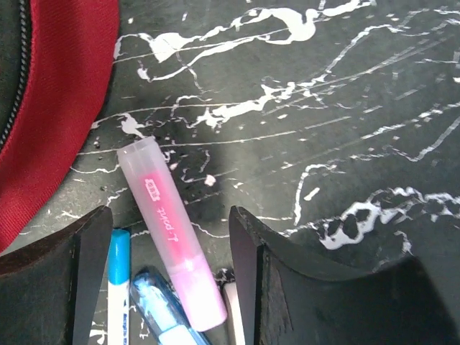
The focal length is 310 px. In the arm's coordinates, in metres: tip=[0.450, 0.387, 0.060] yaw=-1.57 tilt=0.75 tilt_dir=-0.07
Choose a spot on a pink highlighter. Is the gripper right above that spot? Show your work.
Pink highlighter: pixel (171, 237)
Going straight down, the gripper lands at: (167, 202)
Gap right in the picture: about 0.002 m
Gap up in the picture: about -0.019 m
Picture right, in the arm's axes = (cos(yaw), sin(yaw)) = (cos(-1.57), sin(-1.57)) = (0.001, -1.000)
Picture up, in the arm's axes = (-sin(yaw), cos(yaw)) = (1.000, 0.001)
Move = gap right * picture right + gap up * picture up = 0.002 * (0.001, -1.000) + (-0.019) * (1.000, 0.001) = (-0.019, -0.002) m
Target = tip + move = (0.450, 0.387) + (-0.019, -0.002) = (0.431, 0.385) m
Distance to move = sqrt((-0.019)^2 + (-0.002)^2) = 0.019 m
Lined up (within 0.02 m)? 0.019 < 0.02, so yes
